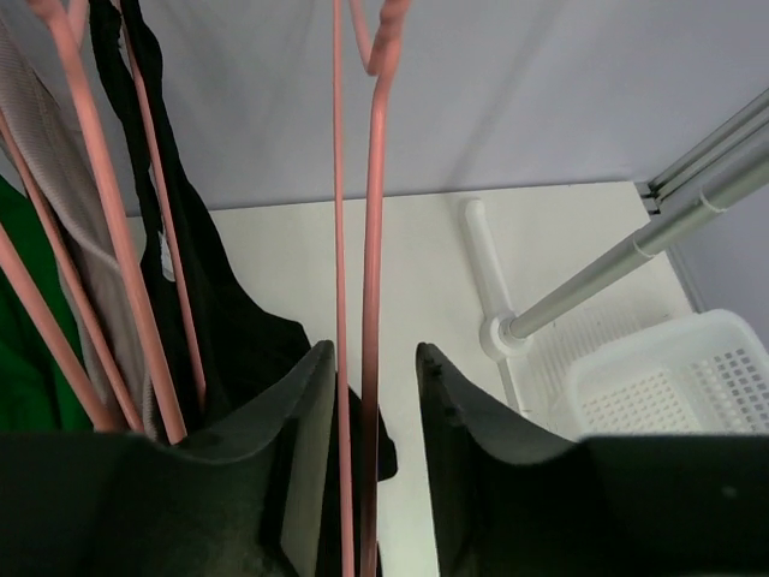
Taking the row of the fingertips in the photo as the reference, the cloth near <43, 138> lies above it.
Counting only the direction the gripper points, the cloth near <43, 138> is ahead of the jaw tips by 0.105 m.
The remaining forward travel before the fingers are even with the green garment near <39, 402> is 0.060 m.
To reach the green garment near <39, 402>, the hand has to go left.
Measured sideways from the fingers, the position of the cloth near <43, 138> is 0.153 m to the left.
